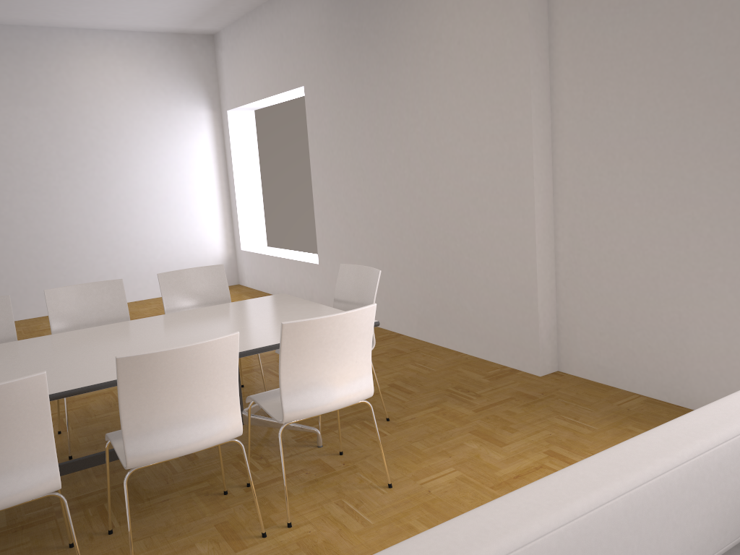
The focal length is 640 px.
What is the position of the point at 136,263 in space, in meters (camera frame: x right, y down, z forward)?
(-3.11, -0.01, 8.55)

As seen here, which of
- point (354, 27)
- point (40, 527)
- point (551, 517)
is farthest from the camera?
point (354, 27)

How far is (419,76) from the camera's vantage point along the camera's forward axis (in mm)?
5187

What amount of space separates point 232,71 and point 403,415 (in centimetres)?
601

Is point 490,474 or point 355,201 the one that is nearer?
point 490,474

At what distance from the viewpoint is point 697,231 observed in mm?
3597

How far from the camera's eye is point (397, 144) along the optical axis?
557cm

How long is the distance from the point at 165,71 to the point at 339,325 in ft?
22.6

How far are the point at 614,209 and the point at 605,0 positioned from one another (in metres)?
1.27

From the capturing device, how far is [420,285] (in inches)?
220

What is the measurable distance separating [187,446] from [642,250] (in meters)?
2.86

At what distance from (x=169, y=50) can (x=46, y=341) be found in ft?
19.9

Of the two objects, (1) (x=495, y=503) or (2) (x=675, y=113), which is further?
(2) (x=675, y=113)

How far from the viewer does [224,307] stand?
410 centimetres

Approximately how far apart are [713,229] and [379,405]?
7.37 feet

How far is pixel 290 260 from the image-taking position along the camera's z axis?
774 cm

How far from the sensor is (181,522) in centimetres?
292

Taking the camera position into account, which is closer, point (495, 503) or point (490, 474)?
point (495, 503)

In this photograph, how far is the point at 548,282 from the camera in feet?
14.7

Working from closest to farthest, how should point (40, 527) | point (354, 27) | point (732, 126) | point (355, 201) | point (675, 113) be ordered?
point (40, 527)
point (732, 126)
point (675, 113)
point (354, 27)
point (355, 201)

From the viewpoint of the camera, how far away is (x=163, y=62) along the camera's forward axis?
27.9ft

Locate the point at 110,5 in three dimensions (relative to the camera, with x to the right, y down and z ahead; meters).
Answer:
(-2.84, -2.84, 7.03)

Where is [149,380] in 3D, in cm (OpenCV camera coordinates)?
(-83, 44, 241)
